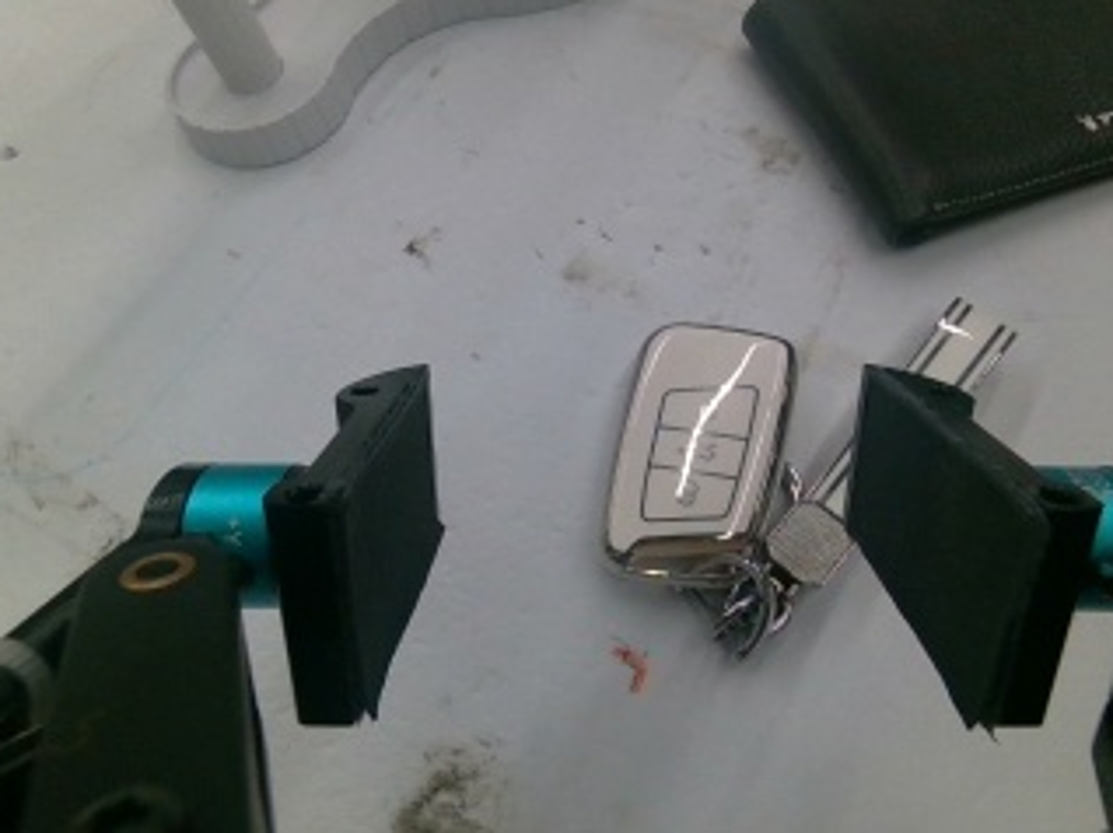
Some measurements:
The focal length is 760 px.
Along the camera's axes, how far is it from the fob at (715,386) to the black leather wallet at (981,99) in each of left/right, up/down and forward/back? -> right 84 millimetres, up 85 millimetres and forward 35 millimetres
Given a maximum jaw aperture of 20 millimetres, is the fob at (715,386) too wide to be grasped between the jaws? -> yep
